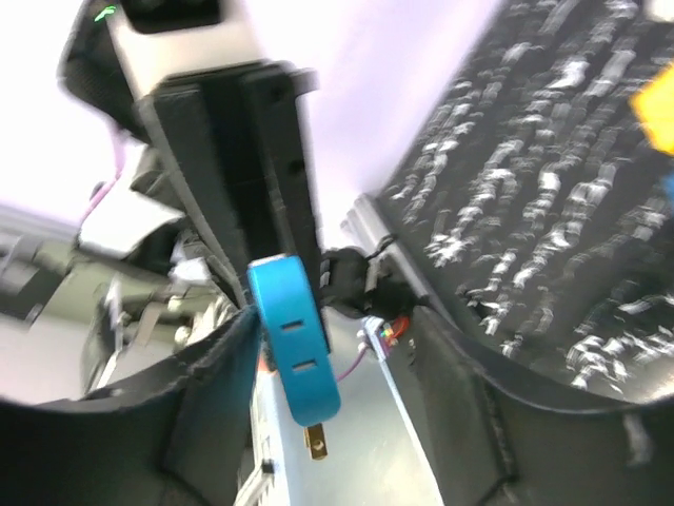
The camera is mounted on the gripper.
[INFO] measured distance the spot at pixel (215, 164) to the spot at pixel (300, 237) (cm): 4.8
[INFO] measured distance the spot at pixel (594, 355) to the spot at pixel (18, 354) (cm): 249.3
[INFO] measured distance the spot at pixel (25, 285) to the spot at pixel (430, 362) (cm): 84.7
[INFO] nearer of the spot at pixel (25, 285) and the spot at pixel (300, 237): spot at pixel (300, 237)
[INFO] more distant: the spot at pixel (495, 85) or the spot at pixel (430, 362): spot at pixel (495, 85)
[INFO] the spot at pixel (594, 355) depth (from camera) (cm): 37.5
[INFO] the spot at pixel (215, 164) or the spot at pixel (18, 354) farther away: spot at pixel (18, 354)
